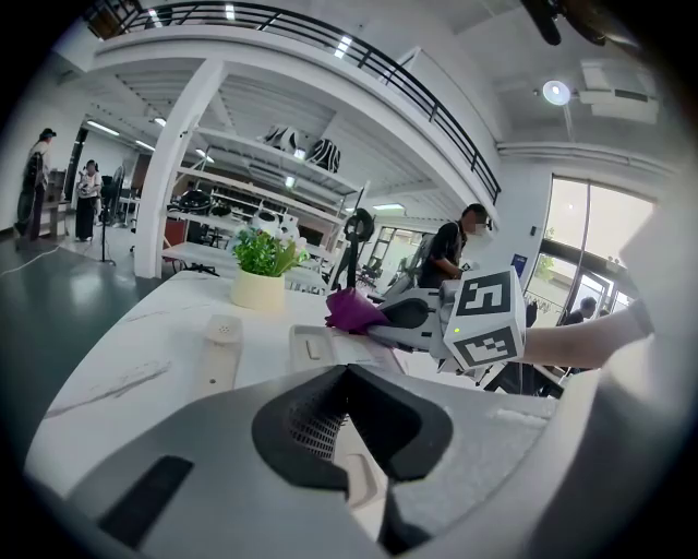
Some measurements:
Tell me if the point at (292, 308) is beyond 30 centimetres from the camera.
yes

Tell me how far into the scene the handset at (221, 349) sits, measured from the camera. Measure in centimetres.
16.7 centimetres

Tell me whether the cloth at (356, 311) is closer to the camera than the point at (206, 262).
yes

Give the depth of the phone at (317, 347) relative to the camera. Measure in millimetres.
201 millimetres

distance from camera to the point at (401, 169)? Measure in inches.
99.0 inches

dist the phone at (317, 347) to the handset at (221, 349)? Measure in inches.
4.8 inches

